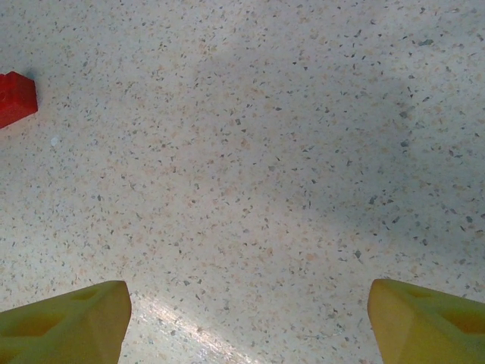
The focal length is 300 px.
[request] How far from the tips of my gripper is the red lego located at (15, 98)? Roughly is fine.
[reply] 27 centimeters
